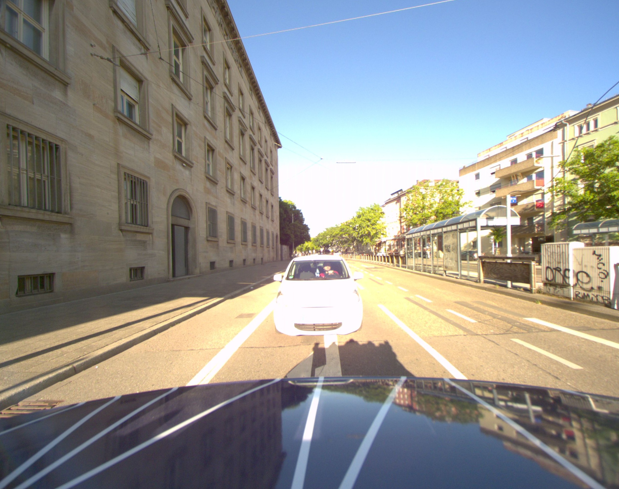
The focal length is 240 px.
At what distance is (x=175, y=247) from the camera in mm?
13085

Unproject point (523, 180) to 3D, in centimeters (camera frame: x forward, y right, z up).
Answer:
(3149, 2868, 859)

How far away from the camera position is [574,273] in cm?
559

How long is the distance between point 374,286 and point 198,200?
11.4 meters

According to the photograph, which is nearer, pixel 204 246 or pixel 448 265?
pixel 448 265

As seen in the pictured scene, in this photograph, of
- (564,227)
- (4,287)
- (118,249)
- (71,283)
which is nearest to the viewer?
(4,287)

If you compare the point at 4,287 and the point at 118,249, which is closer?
the point at 4,287

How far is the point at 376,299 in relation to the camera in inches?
317

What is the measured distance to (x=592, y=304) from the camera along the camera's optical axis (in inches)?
203

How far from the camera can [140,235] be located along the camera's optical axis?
33.4 ft

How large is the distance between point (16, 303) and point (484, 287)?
14.0 meters

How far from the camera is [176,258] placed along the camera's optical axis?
13.1 m

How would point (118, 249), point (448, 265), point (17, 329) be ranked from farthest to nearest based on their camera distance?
point (448, 265), point (118, 249), point (17, 329)

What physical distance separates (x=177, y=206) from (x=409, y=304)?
12.4m

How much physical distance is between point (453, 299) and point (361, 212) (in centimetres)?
6040

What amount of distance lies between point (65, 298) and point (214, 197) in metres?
11.1

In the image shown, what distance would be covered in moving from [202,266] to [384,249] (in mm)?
62832

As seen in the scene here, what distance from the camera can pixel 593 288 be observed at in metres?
5.16

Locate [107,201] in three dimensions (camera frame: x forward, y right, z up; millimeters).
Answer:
(8913, -6986, 1491)

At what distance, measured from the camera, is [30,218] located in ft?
21.4

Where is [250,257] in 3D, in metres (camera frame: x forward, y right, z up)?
(25.05, -5.94, -1.34)

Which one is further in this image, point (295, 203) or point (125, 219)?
point (295, 203)

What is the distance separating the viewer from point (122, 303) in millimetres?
7879
